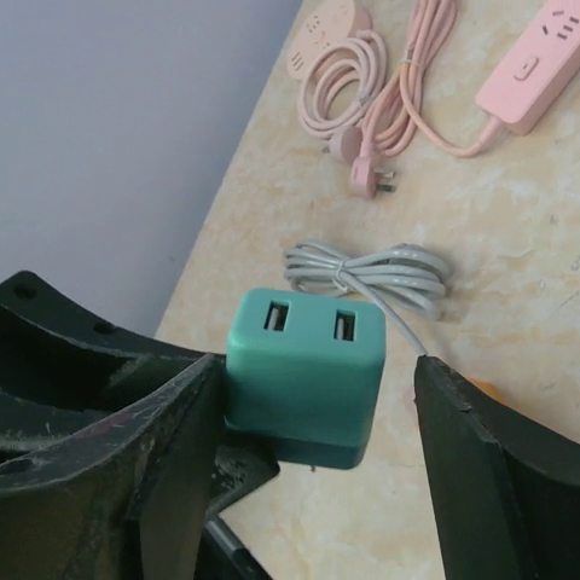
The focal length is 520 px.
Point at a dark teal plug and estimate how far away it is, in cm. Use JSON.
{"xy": [306, 338], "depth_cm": 12.9}
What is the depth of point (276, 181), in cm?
61.3
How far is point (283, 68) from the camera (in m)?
0.692
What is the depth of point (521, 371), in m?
0.337
